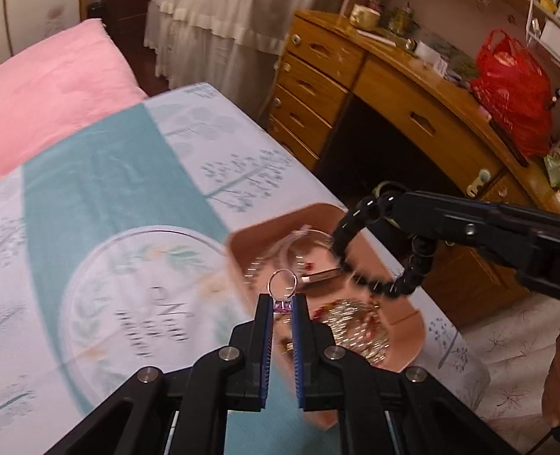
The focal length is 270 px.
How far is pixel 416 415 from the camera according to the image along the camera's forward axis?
0.049 metres

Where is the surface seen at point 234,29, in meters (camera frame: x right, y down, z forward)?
(-0.191, -0.814, 0.863)

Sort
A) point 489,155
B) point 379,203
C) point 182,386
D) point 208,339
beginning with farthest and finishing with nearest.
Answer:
point 489,155 → point 208,339 → point 379,203 → point 182,386

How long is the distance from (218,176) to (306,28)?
0.772 meters

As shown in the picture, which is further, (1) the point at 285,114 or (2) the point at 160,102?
(1) the point at 285,114

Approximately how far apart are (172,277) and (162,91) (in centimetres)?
167.5

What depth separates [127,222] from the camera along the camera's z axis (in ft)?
0.860

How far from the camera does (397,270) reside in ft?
0.990

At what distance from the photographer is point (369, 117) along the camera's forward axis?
2.976 ft

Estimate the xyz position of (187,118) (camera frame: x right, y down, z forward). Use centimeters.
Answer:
(-14.3, -16.9, 37.0)

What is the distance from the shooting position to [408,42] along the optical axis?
0.740m

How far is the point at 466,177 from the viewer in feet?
1.914

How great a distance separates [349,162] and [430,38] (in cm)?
74.8

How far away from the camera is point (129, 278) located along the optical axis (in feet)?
0.758

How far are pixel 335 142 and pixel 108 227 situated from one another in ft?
2.894

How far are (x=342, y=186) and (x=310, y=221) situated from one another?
3.571 feet

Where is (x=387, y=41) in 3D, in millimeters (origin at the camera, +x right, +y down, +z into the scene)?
(356, -623, 676)

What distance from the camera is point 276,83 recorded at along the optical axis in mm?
1007

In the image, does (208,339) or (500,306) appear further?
(500,306)

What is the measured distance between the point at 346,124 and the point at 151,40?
194.0cm

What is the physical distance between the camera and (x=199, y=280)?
248 millimetres

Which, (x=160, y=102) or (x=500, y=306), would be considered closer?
(x=160, y=102)

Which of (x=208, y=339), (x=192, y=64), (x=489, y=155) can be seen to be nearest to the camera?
(x=208, y=339)
